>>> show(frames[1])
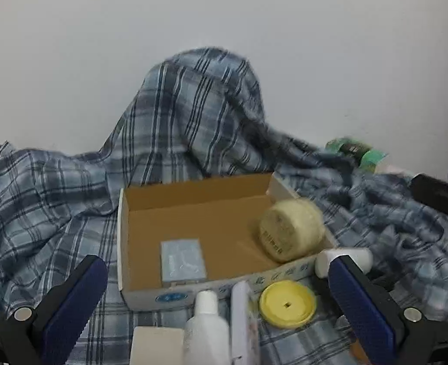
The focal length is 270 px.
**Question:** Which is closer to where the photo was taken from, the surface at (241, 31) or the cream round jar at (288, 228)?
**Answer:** the cream round jar at (288, 228)

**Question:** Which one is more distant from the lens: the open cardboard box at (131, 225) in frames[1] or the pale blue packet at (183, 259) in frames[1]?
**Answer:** the open cardboard box

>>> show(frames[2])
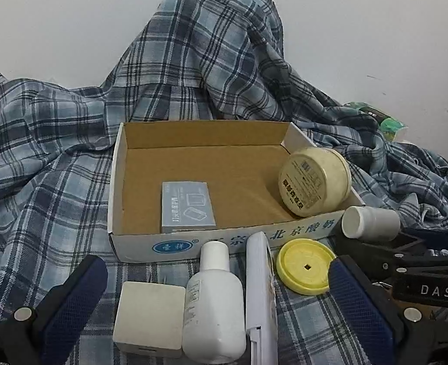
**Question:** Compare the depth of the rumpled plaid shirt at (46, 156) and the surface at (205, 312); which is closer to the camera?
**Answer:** the surface at (205, 312)

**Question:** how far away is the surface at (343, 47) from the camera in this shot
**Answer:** approx. 490 millimeters

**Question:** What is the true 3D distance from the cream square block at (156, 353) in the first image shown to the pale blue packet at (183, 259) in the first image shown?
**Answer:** approx. 116 millimeters

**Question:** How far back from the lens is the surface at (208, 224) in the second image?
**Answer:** approx. 226 millimeters

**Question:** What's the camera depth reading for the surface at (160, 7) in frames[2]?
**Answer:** approx. 250 millimeters

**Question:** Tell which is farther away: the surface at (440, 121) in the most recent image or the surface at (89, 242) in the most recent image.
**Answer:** the surface at (440, 121) in the most recent image

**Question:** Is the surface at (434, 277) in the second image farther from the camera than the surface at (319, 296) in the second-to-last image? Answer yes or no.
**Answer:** no

